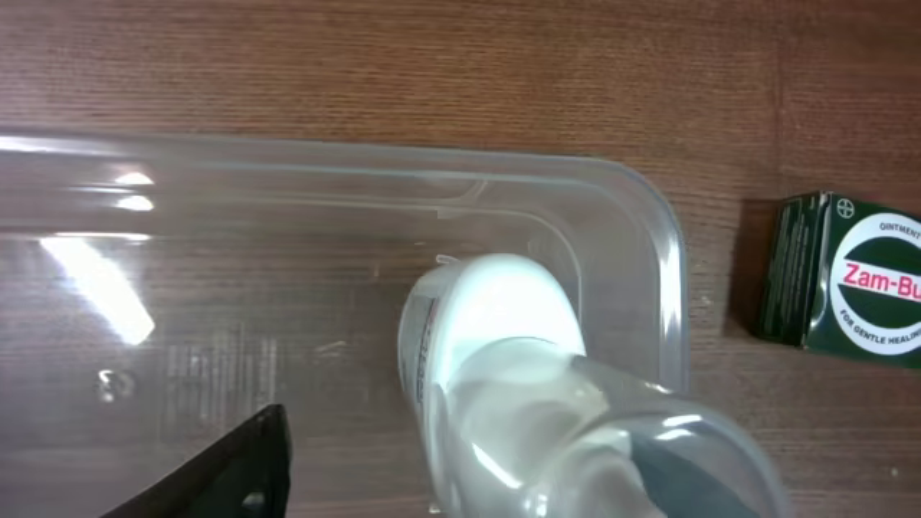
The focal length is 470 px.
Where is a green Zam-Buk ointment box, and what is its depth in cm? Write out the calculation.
Pixel: (842, 287)
Opposite edges: (837, 353), (865, 203)
Span in pixels = √((865 − 837)² + (353 − 203)²) = 153 px
Actual span ≈ 6.0 cm
Depth = focal length × actual span ÷ span in pixels = 470 × 6.0 ÷ 153 = 18.4 cm
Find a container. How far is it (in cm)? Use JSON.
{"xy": [216, 259], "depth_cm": 17.6}
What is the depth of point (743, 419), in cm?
20.1
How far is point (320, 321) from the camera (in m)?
0.180
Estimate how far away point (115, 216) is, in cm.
17.2
